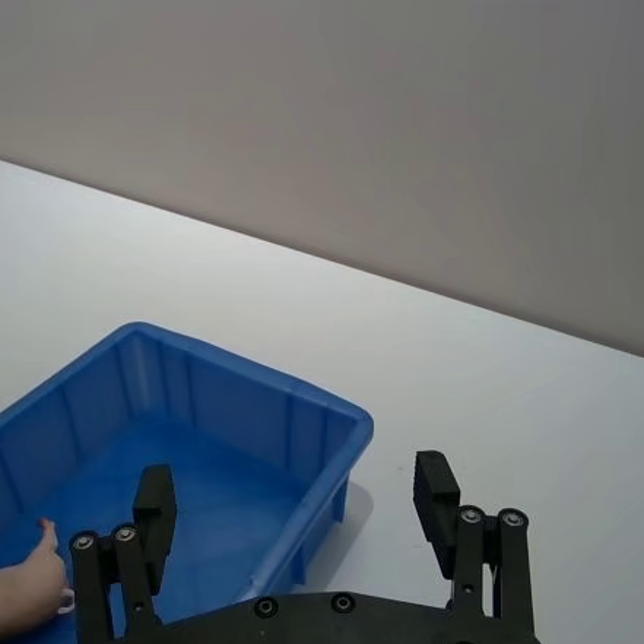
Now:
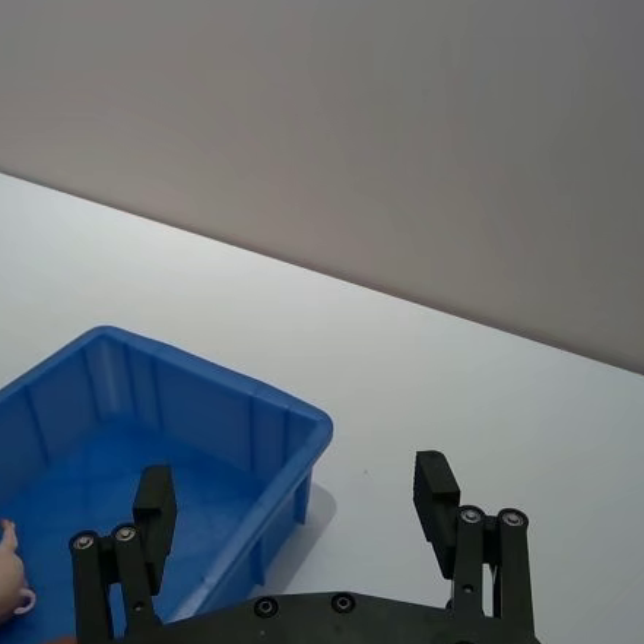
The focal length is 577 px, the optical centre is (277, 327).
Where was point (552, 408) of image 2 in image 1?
[588, 403]
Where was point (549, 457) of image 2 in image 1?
[587, 454]
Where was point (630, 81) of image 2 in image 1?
out of view
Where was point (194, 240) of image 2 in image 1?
[217, 233]
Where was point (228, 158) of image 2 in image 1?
[252, 150]
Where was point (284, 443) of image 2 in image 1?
[321, 441]
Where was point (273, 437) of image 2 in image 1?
[311, 435]
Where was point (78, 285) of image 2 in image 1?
[102, 280]
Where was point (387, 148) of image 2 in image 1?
[416, 138]
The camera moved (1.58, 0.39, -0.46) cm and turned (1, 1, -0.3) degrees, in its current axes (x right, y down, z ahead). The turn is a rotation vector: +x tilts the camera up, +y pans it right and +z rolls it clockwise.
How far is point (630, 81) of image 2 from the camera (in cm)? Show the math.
In image 1: out of view, so can't triangulate
Depth by eye ≈ 39.4 cm
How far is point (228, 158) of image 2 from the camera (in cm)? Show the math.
In image 1: (252, 150)
Lens distortion: small
Corrected for the turn = (252, 150) rotated by (-1, -1, 0.3) degrees = (243, 161)
Parallax in x = 243 − 228 = 15 px
Pixels from centre = 243 − 277 = -34 px
Depth = (focal length × move right − pixels from centre × move ahead) / parallax = (577 × 1.58 − (-34) × (-0.46)) / 15 = (911.66 − 15.64) / 15 = 896.02 / 15 = 59.7 cm
